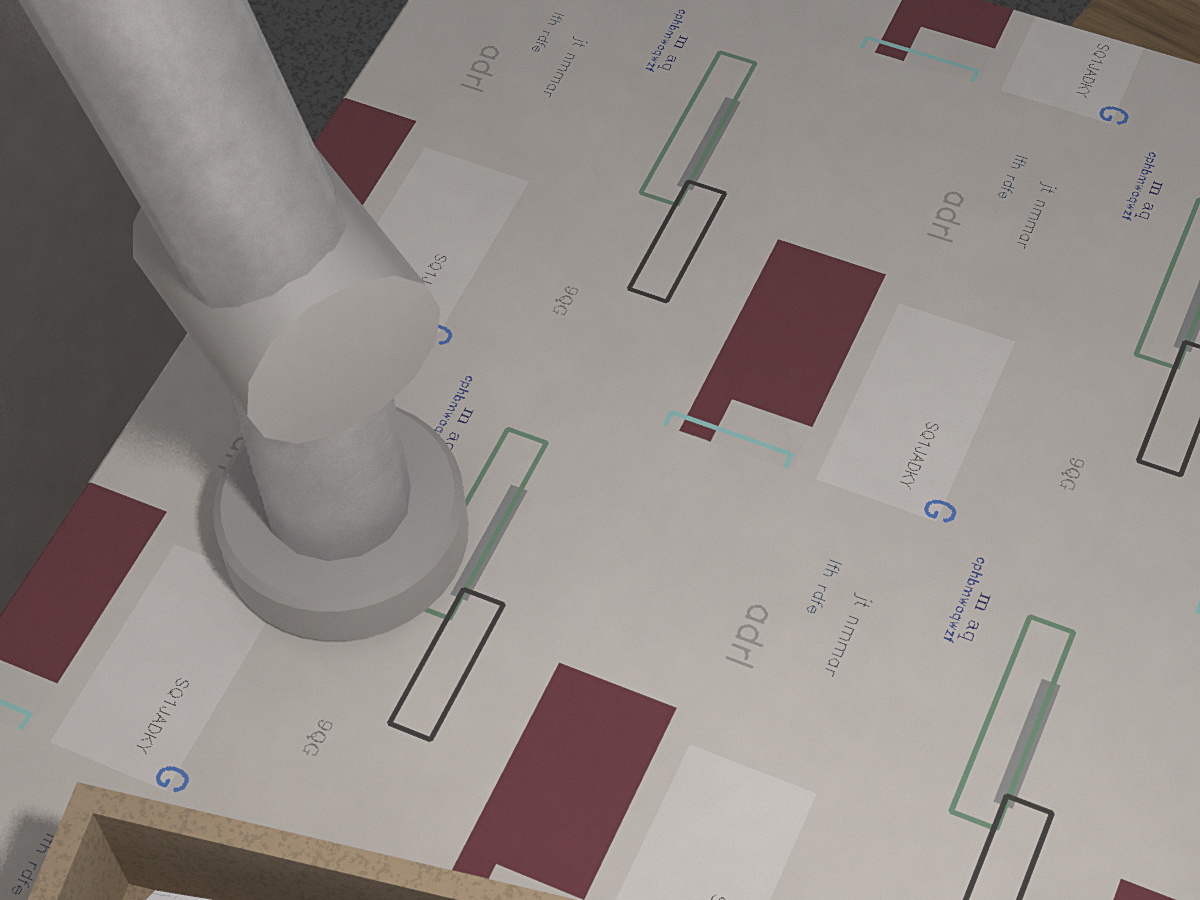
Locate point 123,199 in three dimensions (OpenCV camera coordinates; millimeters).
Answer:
(-325, -171, 1641)

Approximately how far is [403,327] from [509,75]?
1.209 ft

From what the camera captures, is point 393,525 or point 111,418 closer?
point 393,525

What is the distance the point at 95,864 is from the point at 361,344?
0.245 metres

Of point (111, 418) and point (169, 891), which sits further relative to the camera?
point (111, 418)

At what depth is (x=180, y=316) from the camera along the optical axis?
95.2 centimetres

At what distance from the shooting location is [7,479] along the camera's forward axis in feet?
5.315

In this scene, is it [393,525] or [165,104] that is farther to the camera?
[393,525]

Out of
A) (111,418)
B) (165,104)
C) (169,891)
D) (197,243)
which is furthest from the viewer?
(111,418)

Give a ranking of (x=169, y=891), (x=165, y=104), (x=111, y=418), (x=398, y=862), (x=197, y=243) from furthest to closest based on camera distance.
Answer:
(x=111, y=418) → (x=169, y=891) → (x=398, y=862) → (x=197, y=243) → (x=165, y=104)

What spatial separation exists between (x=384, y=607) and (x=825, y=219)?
317 mm

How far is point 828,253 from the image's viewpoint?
120.9cm

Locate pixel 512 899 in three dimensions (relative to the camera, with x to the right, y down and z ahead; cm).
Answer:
(-3.4, 17.6, 94.6)

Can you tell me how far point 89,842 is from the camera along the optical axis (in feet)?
3.202

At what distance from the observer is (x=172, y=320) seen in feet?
5.815

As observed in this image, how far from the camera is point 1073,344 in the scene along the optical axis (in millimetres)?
1173

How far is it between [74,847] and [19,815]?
0.101 metres

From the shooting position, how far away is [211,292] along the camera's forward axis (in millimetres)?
915

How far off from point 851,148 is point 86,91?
1.755 ft

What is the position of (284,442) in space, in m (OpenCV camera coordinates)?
(-0.131, -0.003, 1.003)

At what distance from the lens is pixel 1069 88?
126.3 centimetres

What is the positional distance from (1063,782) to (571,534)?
9.90 inches

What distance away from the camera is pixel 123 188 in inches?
64.39
